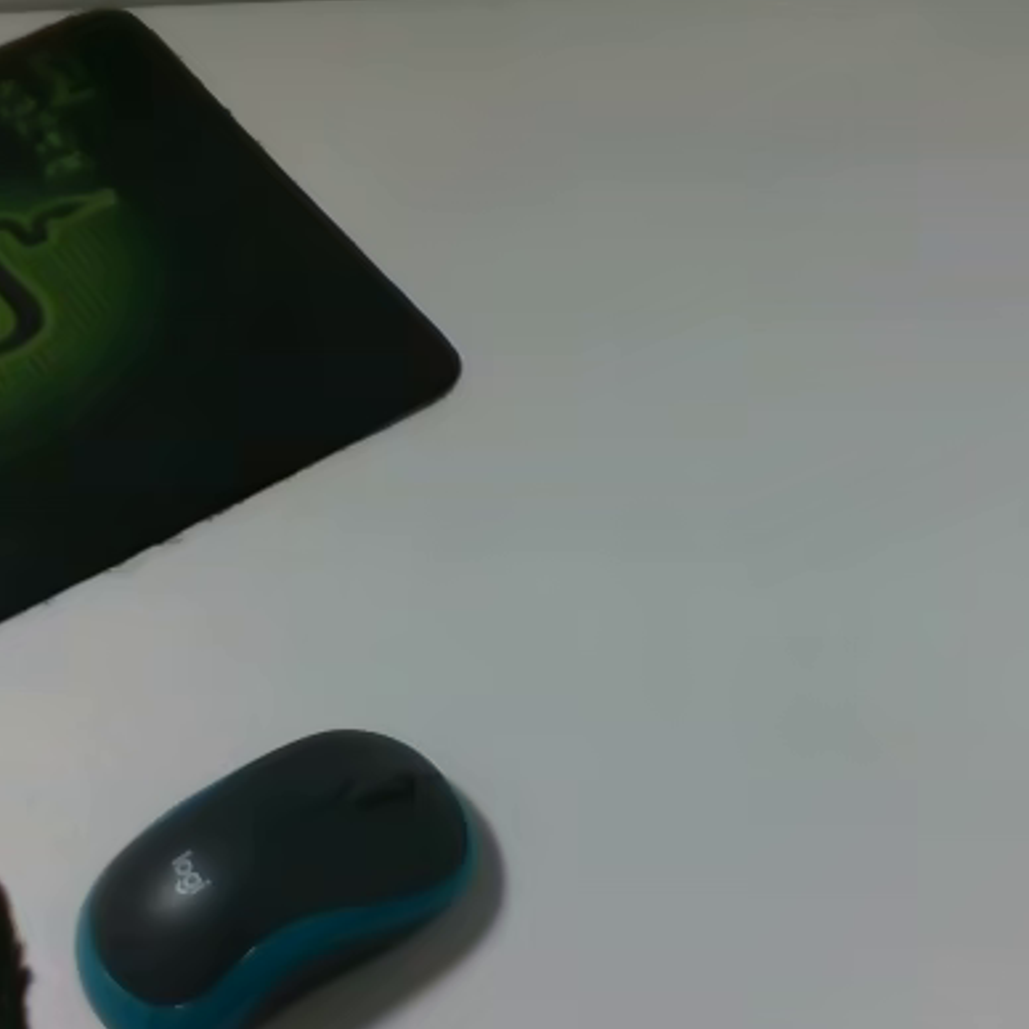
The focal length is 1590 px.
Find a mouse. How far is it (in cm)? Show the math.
Location: (285, 892)
Edge pixels: (87, 999), (445, 776)
Apparent size = √((445 - 87)² + (999 - 776)²) = 422 px
Actual size ≈ 9.8 cm
Distance = focal length · actual size / apparent size = 1590 · 9.8 / 422 = 36.9 cm
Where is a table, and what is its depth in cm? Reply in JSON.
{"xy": [921, 327], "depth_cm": 51.8}
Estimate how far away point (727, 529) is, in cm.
47.3
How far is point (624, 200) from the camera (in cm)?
56.9
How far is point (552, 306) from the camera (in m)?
0.54
